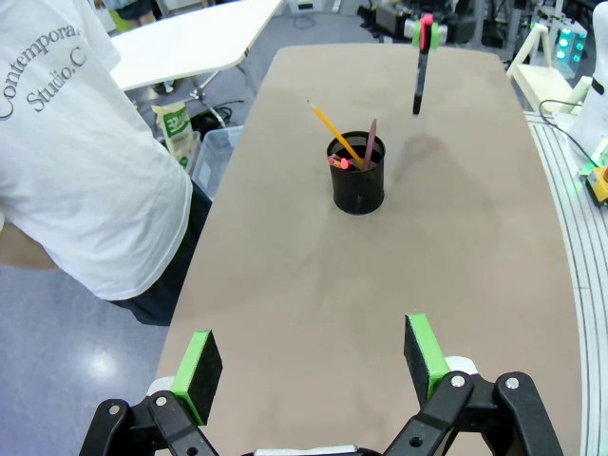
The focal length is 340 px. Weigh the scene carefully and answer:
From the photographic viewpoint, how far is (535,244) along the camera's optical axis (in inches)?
17.80

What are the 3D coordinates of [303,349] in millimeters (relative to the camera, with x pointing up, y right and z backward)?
(-148, -3, -435)

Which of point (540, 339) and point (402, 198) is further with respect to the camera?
point (402, 198)

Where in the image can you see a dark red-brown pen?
(370,144)

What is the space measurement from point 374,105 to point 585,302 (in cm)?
58.7

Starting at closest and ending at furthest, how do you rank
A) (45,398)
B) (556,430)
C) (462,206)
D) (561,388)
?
(556,430), (561,388), (462,206), (45,398)

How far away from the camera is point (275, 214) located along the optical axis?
0.557 metres

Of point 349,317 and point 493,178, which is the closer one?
point 349,317

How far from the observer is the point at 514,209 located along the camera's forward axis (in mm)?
491

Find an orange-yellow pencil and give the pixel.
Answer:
(335, 133)

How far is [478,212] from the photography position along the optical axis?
19.65 inches

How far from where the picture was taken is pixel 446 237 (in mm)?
486

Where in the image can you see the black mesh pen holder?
[359,172]

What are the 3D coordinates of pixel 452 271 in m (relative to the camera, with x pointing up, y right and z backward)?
(-0.050, 0.208, -0.457)

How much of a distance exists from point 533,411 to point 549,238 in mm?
500

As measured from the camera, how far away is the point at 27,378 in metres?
1.433

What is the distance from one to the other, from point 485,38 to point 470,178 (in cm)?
222.1

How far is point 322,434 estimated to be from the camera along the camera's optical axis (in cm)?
37.3

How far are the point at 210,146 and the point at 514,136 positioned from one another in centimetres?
175.4

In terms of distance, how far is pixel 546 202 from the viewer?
48.7 cm
